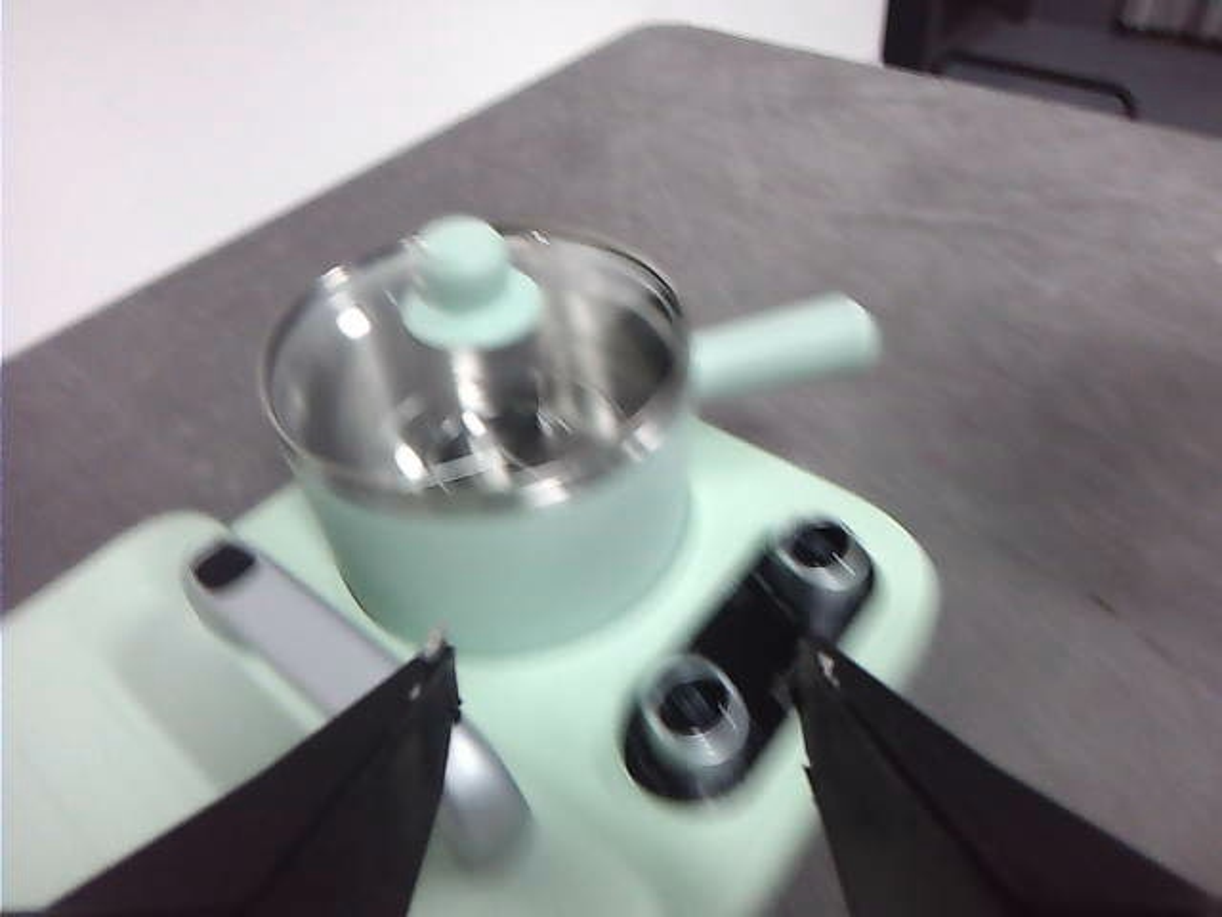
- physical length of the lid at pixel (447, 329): 6.1 inches.
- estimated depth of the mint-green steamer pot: 10.5 inches.
